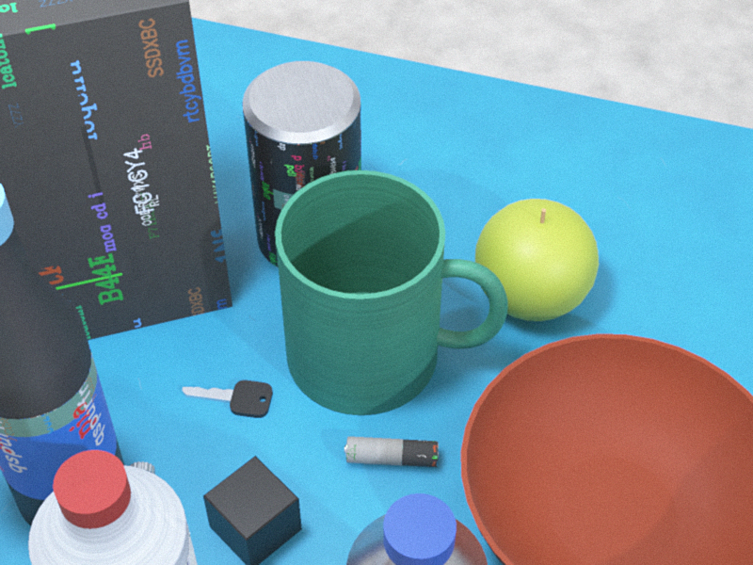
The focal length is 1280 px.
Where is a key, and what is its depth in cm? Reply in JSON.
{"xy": [238, 397], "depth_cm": 72.7}
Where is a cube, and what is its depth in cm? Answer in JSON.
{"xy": [253, 512], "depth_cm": 64.6}
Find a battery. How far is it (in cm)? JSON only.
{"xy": [392, 451], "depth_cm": 69.4}
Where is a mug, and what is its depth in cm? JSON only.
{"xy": [369, 255], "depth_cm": 74.7}
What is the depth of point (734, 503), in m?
0.67
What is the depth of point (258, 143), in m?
0.71
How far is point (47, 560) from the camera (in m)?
0.55
